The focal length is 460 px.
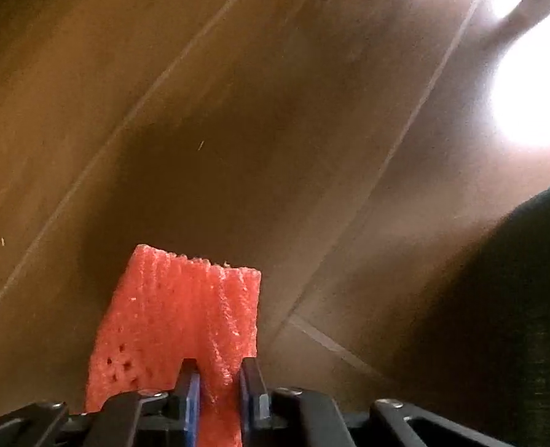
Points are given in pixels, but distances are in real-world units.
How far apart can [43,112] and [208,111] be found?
100 millimetres

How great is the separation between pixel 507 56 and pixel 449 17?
50 millimetres

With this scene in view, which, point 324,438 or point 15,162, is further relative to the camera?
point 15,162

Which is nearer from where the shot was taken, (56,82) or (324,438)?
(324,438)

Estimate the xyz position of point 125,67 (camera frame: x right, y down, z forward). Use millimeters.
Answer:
(-87, -95, 253)

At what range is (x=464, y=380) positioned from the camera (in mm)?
244

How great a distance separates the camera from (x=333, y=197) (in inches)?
9.79

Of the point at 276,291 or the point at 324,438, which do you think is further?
the point at 276,291

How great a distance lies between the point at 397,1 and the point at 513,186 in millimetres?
144

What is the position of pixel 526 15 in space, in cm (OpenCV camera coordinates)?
(20.4, -16.8, 29.8)

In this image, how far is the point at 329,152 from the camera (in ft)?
0.832

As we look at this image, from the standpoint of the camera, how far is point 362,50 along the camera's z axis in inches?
10.59

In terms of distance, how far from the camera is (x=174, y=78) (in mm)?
254

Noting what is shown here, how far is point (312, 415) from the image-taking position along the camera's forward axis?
0.287 ft

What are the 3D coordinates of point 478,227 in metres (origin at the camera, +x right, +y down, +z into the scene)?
(0.123, 0.000, 0.256)

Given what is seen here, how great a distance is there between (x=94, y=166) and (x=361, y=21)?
0.620 ft

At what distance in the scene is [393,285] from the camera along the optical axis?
244 mm

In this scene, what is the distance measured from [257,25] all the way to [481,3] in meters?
0.175

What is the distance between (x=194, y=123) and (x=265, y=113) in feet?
0.132

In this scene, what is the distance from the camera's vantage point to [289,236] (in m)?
0.242

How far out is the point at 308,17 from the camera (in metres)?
0.270
